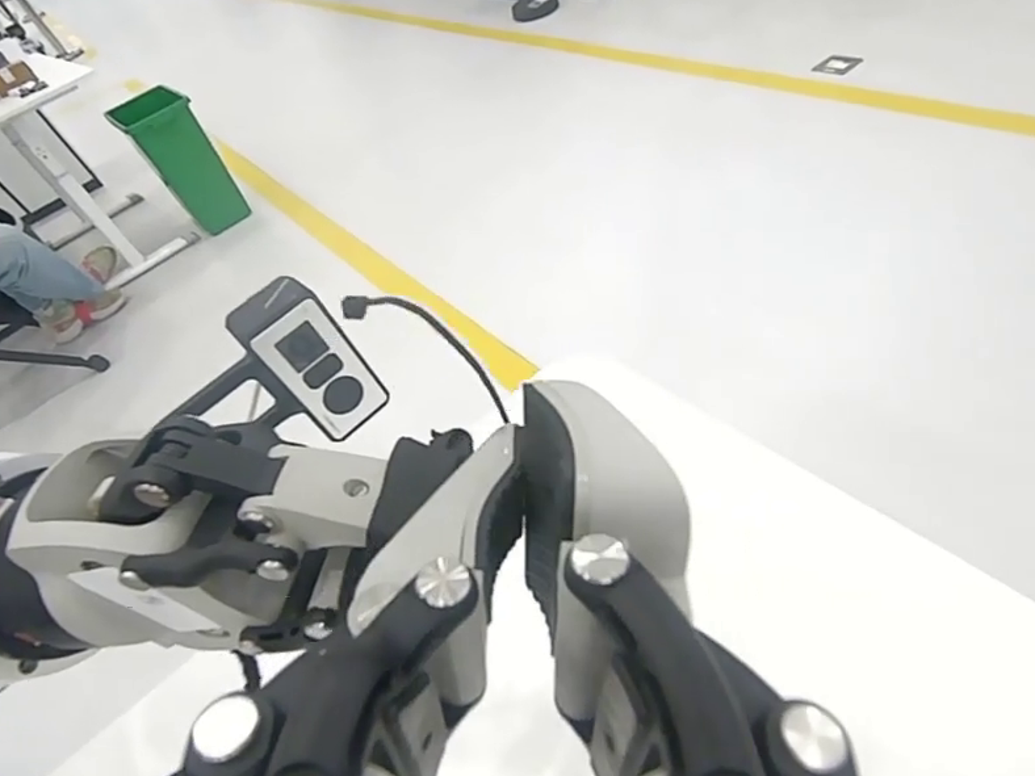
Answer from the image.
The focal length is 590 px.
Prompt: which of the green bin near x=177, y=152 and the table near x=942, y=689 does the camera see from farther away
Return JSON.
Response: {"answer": "green bin"}

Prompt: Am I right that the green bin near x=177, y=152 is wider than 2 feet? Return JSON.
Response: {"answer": false}

